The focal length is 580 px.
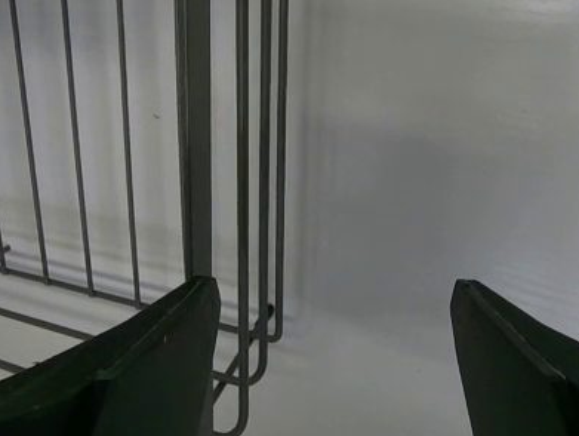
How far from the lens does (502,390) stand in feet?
0.337

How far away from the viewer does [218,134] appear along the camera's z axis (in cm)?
26.8

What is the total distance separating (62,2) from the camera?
11.08 inches

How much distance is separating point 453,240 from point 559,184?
4.7cm

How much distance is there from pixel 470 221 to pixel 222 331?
0.450 ft

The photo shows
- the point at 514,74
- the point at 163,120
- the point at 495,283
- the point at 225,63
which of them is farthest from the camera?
the point at 163,120

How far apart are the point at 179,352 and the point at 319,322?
0.520 ft

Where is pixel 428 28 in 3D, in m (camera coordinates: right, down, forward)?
(0.052, -0.071, 0.215)

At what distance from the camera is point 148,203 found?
0.975 ft

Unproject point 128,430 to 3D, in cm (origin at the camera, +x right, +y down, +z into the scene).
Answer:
(-2.5, 3.3, 9.2)

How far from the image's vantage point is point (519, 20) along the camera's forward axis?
20.0 cm

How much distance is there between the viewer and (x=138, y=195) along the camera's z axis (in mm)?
299

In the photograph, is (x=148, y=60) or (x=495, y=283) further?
(x=148, y=60)

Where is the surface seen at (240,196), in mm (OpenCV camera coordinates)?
(-21, -9, 259)

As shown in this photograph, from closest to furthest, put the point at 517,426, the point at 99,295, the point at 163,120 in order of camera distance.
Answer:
the point at 517,426
the point at 163,120
the point at 99,295

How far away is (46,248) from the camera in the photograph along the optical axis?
33.8 centimetres

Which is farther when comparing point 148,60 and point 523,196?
point 148,60

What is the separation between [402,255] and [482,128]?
6.3cm

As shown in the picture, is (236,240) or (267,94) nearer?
(267,94)

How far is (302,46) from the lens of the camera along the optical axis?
9.40 inches

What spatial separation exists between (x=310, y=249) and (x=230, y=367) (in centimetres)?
7.7

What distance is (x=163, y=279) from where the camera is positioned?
1.006 ft

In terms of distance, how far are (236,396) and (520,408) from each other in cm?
23.2
